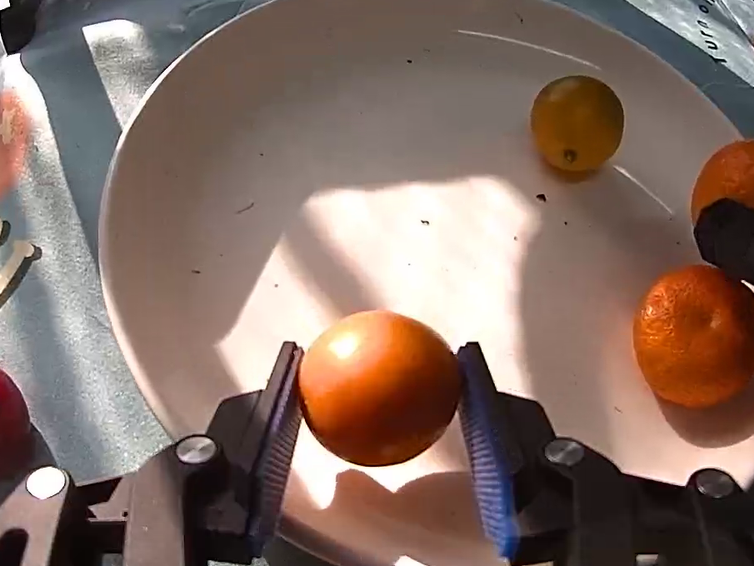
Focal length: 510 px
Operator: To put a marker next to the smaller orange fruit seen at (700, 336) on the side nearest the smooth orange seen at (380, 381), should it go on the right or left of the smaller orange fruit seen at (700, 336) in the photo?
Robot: left
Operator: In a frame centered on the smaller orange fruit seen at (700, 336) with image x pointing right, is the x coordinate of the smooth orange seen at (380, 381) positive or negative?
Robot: negative
